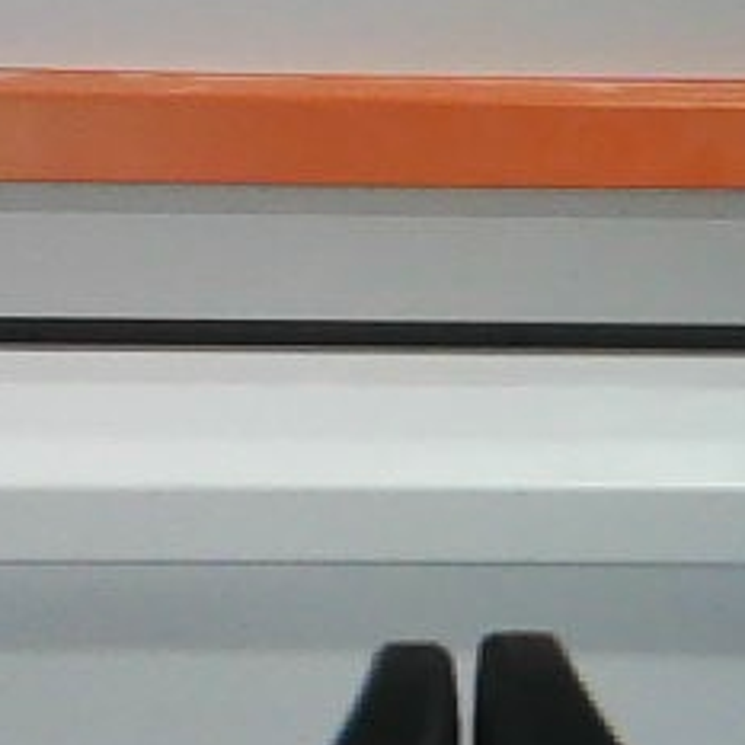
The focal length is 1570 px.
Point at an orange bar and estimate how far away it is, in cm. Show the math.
Position in the image: (506, 132)
Endpoints: (501, 185), (502, 77)
Size in pixels = sqrt((502 - 501)^2 + (185 - 77)^2) = 108 px
Real size: about 2.5 cm
Distance from the camera = focal length * real size / size in pixels = 1570 * 2.5 / 108 = 36.3 cm
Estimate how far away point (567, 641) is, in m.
0.368
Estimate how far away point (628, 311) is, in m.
0.397
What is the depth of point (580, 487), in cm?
34.7
